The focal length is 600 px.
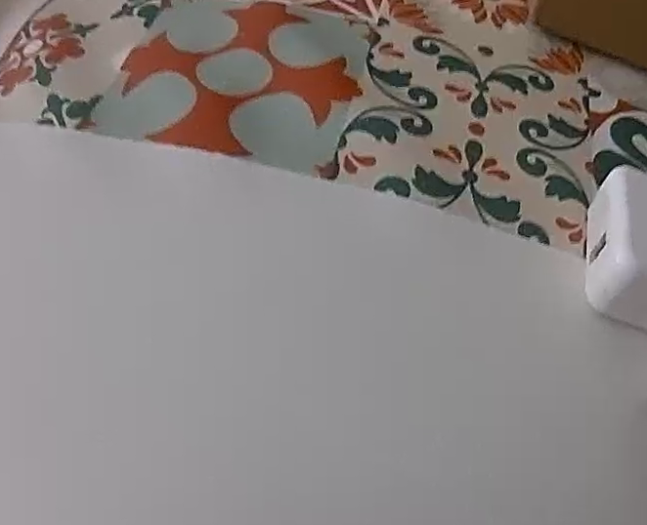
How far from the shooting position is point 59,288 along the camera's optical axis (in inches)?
6.72

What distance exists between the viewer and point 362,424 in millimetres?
155

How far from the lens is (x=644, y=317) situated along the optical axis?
0.165 m

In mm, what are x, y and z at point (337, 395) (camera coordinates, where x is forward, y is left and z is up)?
(158, -4, -35)

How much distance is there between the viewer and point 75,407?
152 millimetres

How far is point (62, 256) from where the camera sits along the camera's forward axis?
17.7 cm

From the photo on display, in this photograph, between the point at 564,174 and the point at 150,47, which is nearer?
the point at 564,174

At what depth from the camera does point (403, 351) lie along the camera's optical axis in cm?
16.6

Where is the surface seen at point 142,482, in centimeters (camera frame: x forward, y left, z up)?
(14.3, 4.7, -5.7)

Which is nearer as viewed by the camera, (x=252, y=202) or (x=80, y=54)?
(x=252, y=202)

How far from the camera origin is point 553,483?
14.9 centimetres

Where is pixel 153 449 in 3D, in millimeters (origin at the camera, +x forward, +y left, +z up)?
(148, 44, -49)

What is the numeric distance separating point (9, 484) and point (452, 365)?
128mm

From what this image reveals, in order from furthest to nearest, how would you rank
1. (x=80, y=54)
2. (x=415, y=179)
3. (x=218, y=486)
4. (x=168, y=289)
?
1. (x=80, y=54)
2. (x=415, y=179)
3. (x=168, y=289)
4. (x=218, y=486)

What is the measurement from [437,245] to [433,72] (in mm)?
82

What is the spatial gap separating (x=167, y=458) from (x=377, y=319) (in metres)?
0.070

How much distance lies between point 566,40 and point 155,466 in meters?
0.245

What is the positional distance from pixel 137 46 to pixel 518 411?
0.645 feet

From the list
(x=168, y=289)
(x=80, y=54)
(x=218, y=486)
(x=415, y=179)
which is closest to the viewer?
(x=218, y=486)

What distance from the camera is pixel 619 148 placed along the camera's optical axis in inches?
8.47

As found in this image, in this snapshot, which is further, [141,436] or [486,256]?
[486,256]

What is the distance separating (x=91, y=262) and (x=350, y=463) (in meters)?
0.098

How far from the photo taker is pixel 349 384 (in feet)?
0.526
